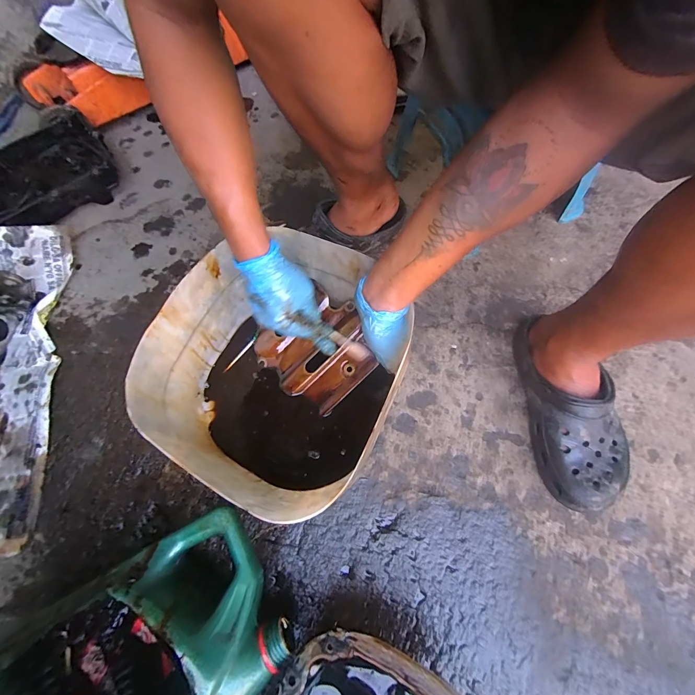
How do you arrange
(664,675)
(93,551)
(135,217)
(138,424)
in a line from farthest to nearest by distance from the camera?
1. (135,217)
2. (93,551)
3. (664,675)
4. (138,424)

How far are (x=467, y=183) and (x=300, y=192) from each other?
1.637ft

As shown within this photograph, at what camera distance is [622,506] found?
16.97 inches

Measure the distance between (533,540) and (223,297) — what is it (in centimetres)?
53.2

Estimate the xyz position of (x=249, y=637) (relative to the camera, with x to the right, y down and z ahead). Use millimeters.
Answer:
(-101, 298, 338)

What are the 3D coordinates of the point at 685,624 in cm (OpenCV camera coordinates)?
(39.9, 32.7, 38.8)

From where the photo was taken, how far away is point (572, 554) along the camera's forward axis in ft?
1.371

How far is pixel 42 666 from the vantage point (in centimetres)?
38.0

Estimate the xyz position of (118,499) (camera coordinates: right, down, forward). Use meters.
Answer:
(-0.329, 0.219, 0.472)

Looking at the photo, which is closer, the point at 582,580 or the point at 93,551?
the point at 582,580

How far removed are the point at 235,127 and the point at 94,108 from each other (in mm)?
600

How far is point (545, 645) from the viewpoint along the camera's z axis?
0.387 meters

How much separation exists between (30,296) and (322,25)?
679mm

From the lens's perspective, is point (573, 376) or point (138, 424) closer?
point (138, 424)

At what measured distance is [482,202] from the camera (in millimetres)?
277

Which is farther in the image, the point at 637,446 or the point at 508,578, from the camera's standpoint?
the point at 637,446

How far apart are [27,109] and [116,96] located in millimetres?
319

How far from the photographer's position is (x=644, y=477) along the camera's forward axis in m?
0.440

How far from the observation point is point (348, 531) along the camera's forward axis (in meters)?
0.442

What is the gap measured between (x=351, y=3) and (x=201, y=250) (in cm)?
50.8

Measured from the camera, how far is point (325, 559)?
1.416ft

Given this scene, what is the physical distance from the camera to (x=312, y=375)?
48.9 centimetres

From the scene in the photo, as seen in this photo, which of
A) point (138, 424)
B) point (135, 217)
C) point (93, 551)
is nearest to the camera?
point (138, 424)
